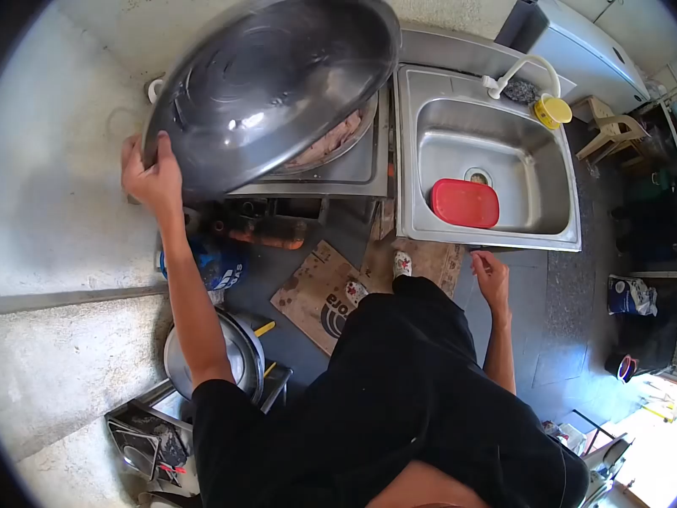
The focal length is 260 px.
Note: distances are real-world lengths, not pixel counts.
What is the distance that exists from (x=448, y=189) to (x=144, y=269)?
133.7 centimetres

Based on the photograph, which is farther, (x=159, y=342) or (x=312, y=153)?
(x=159, y=342)

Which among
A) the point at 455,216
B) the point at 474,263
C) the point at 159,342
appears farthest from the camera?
the point at 159,342

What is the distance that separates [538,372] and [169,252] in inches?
83.45

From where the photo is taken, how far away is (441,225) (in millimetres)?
600

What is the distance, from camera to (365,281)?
1469 mm

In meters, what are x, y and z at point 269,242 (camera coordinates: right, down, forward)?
(-0.381, -0.063, 1.398)

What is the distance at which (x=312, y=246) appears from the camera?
4.908ft

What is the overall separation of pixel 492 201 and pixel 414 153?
0.341 meters

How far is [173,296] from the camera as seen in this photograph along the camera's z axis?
30.7 cm

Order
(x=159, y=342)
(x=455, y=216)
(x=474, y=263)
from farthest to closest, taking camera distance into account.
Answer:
(x=159, y=342)
(x=455, y=216)
(x=474, y=263)

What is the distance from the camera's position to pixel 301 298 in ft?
4.916

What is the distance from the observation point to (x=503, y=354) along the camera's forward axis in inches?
15.66

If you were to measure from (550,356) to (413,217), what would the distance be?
5.695 feet

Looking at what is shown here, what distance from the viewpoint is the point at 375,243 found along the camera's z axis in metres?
1.412

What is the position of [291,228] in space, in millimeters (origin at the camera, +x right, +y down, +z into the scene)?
(-249, -135, 1351)

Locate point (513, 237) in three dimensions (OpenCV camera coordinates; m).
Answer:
(0.490, -0.049, 0.608)

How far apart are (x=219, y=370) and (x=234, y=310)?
1300 millimetres

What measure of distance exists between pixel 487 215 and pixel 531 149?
1.140 ft

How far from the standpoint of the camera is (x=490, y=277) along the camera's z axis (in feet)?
1.508

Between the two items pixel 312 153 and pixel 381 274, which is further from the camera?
pixel 381 274

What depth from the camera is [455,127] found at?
2.449ft

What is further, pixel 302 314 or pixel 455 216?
pixel 302 314
